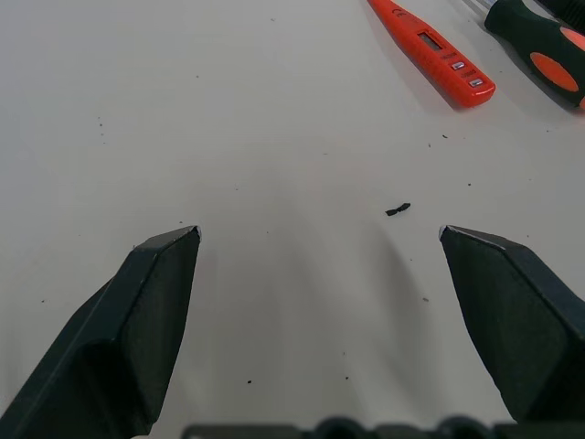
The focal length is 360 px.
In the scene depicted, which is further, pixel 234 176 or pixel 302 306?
pixel 234 176

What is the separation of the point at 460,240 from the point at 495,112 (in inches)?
4.67

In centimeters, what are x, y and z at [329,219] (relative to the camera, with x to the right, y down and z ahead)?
(1.5, -0.1, 14.7)

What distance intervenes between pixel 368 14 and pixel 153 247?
0.20 m

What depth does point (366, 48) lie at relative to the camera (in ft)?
0.64

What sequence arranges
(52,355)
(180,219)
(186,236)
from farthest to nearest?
(180,219) > (186,236) > (52,355)

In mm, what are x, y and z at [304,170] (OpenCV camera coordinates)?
(6, -22, 157)

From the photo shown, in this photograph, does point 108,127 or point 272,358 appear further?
point 108,127

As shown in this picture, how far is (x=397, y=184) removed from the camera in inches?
6.12

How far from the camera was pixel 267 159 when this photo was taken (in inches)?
6.26

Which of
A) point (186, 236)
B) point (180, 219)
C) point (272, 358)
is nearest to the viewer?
point (186, 236)

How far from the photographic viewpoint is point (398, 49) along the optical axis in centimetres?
19.5

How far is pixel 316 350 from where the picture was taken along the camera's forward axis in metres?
0.12

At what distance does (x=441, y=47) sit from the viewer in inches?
7.43

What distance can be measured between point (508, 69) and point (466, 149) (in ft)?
0.21

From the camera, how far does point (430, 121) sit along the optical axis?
6.82 inches

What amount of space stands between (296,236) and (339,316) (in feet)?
0.12

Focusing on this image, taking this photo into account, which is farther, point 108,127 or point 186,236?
point 108,127

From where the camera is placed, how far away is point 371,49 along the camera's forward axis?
195mm

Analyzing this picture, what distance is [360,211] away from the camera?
149 millimetres

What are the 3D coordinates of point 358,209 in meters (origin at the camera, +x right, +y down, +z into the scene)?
(0.028, -0.005, 0.149)

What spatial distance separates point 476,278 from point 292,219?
76mm

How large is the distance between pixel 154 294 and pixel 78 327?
0.01 metres
